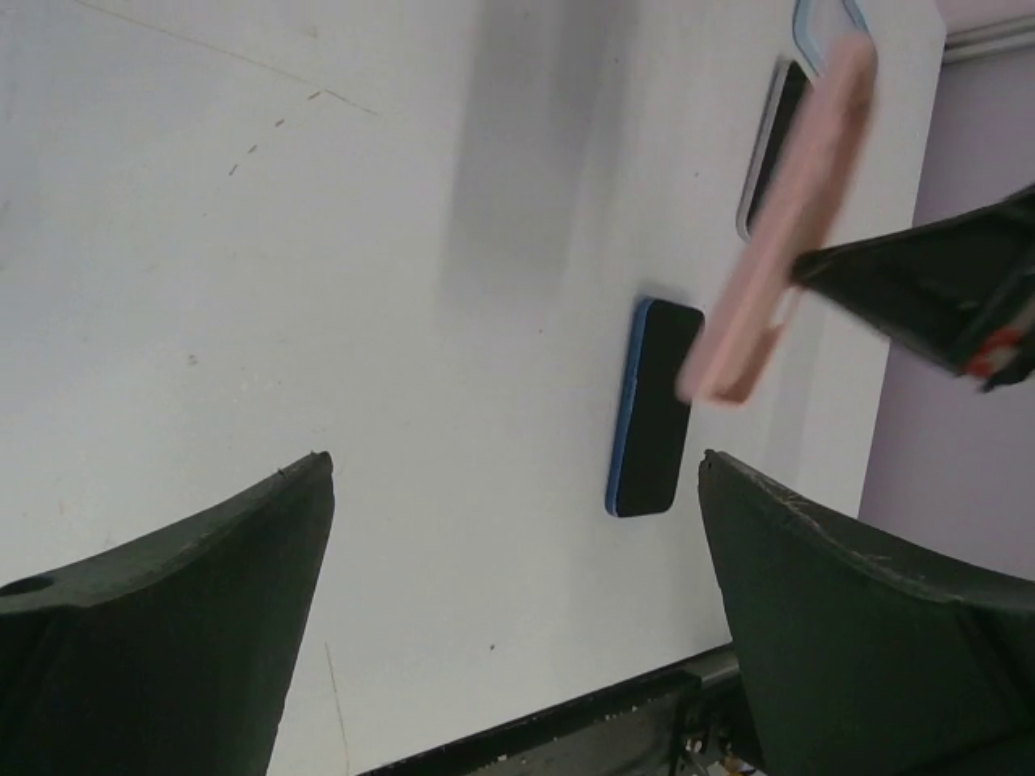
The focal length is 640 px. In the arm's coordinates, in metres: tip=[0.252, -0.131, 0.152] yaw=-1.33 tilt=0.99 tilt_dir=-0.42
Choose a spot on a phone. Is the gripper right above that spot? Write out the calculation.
Phone: at (652, 424)
Where the gripper would land: (273, 387)
Gap right in the image ≈ 0.247 m
Gap up in the image ≈ -0.054 m
Image right, in the arm's axes = (cos(yaw), sin(yaw)) = (cos(-1.33), sin(-1.33)) = (0.238, -0.971)
Image up, in the arm's axes = (-sin(yaw), cos(yaw)) = (0.971, 0.238)
Move = gap right × image right + gap up × image up = 0.247 × (0.238, -0.971) + (-0.054) × (0.971, 0.238) = (0.006, -0.253) m
New position = tip + move = (0.252, -0.131) + (0.006, -0.253) = (0.258, -0.384) m
Distance to move = √(0.006² + (-0.253)²) = 0.253 m
Lined up (within 0.02 m)? 0.253 ≥ 0.02, so no
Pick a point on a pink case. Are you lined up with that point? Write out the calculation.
Pink case: at (728, 359)
Where the gripper would land: (273, 387)
Gap right in the image ≈ 0.133 m
Gap up in the image ≈ 0.010 m
Image right, in the arm's axes = (cos(yaw), sin(yaw)) = (cos(-1.33), sin(-1.33)) = (0.238, -0.971)
Image up, in the arm's axes = (-sin(yaw), cos(yaw)) = (0.971, 0.238)
Move = gap right × image right + gap up × image up = 0.133 × (0.238, -0.971) + 0.010 × (0.971, 0.238) = (0.041, -0.127) m
New position = tip + move = (0.252, -0.131) + (0.041, -0.127) = (0.293, -0.258) m
Distance to move = √(0.041² + (-0.127)²) = 0.133 m
Lined up (within 0.02 m)? 0.133 ≥ 0.02, so no
